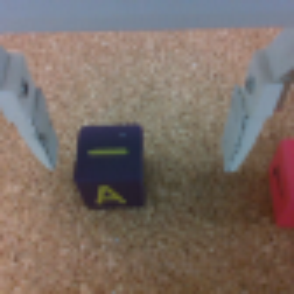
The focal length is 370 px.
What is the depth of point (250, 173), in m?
0.221
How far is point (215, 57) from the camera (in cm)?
27.5
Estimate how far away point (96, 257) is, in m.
0.197
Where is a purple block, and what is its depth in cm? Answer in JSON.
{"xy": [110, 173], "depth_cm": 18.5}
